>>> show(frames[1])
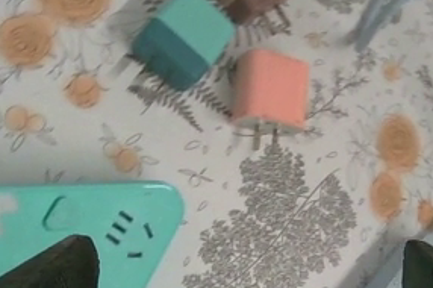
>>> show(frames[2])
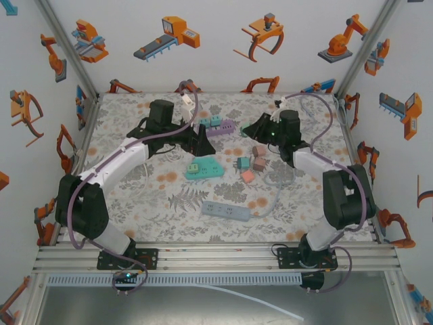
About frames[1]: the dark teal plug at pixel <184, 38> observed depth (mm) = 325
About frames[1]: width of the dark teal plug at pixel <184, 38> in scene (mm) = 52
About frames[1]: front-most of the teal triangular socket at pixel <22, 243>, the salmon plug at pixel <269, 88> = teal triangular socket
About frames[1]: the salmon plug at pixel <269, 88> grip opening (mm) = 44
